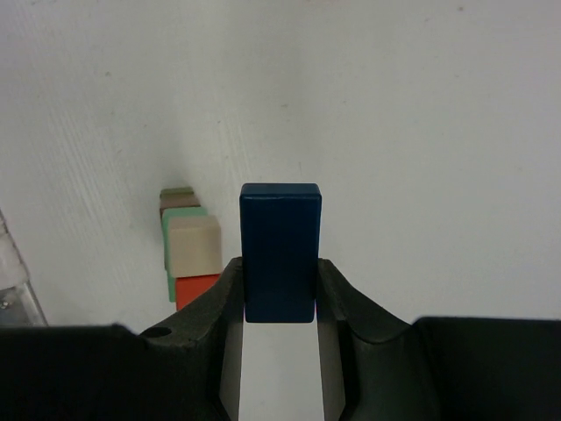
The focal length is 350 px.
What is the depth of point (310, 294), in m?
0.14
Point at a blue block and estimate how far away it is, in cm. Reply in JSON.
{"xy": [280, 219], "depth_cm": 12.7}
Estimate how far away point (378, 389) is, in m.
0.06
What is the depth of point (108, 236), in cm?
31.8
